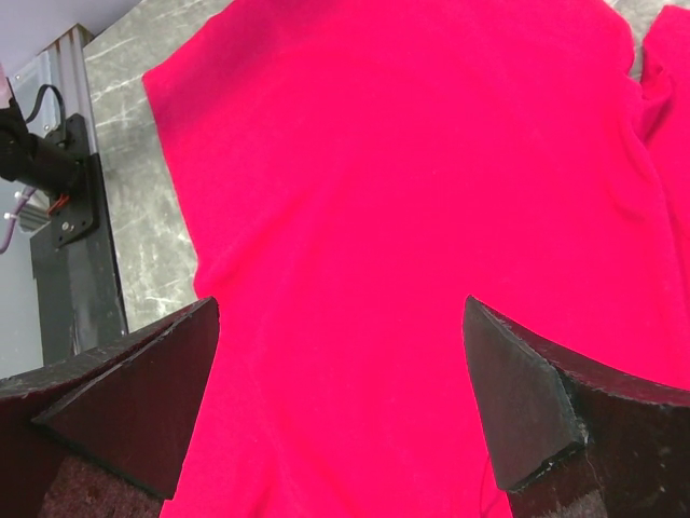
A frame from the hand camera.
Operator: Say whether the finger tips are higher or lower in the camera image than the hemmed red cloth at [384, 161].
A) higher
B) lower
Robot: B
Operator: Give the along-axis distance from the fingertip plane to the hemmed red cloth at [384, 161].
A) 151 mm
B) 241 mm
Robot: B
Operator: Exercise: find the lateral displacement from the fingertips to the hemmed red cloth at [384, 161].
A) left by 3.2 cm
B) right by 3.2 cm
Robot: B
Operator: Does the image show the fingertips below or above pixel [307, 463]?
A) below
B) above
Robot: B
